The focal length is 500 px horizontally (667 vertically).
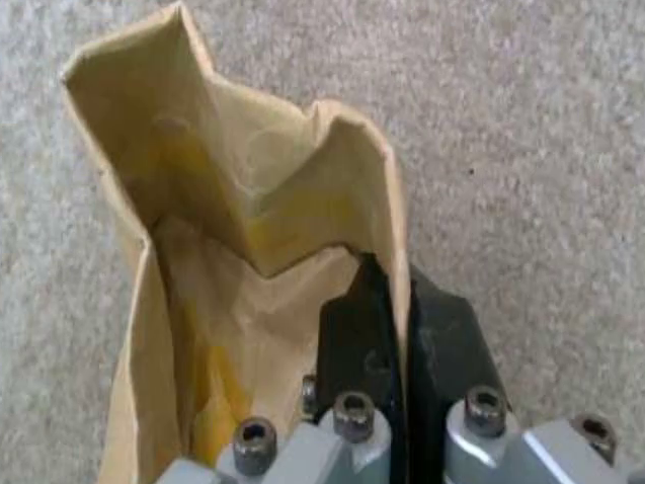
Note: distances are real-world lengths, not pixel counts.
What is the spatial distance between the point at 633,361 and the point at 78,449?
0.617 ft

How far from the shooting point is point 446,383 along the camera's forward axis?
0.310 feet

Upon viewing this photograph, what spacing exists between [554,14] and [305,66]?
8.5 centimetres

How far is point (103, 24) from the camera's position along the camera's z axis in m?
0.220

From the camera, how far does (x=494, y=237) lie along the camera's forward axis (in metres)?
0.153

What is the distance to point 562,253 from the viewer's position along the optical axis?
0.480 feet

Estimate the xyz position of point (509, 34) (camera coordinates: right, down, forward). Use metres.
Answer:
(0.062, -0.051, 0.165)

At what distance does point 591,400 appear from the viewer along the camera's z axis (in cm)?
13.6

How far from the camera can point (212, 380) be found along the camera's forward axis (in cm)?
16.7

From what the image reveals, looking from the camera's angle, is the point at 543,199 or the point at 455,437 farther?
the point at 543,199

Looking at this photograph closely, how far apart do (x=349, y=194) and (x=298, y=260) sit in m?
0.033

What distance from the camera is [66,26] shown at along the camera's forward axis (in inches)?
8.90

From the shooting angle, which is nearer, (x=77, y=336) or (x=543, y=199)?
(x=543, y=199)

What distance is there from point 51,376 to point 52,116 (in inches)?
3.28

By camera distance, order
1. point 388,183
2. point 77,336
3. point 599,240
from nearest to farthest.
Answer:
point 388,183 → point 599,240 → point 77,336

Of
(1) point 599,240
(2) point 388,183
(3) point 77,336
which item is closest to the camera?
(2) point 388,183

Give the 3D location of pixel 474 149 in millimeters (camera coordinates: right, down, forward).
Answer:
(50, -23, 161)

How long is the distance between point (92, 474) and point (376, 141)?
0.140m

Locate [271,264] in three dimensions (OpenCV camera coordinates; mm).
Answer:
(-16, 6, 165)

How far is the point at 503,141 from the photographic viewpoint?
15.8 cm

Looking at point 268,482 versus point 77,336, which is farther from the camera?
point 77,336

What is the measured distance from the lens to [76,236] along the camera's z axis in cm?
20.3

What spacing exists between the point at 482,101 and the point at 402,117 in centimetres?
2.6
